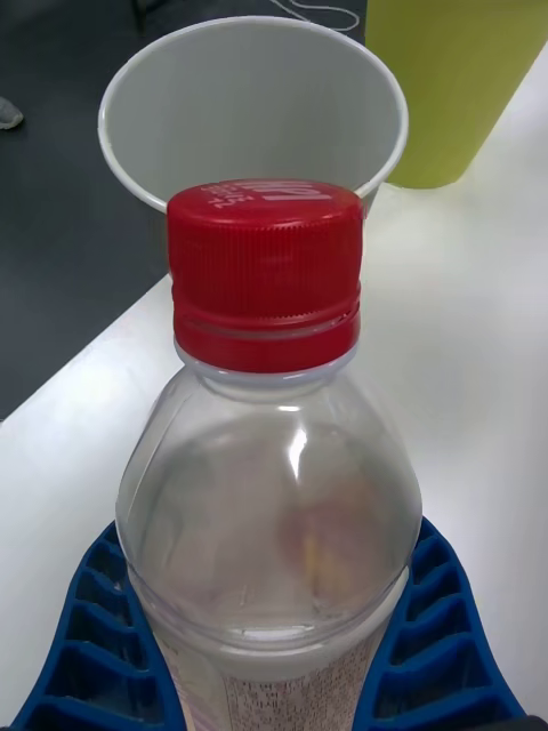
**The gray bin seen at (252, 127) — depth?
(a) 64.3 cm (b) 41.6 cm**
b

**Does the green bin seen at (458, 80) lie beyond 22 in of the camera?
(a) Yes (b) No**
b

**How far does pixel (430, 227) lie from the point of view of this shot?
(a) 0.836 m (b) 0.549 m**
b

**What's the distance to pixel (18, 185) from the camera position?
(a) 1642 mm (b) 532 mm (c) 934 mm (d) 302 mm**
a

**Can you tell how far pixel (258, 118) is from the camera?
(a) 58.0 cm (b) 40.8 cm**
b

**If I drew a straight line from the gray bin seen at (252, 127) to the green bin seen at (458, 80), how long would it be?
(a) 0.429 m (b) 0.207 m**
b

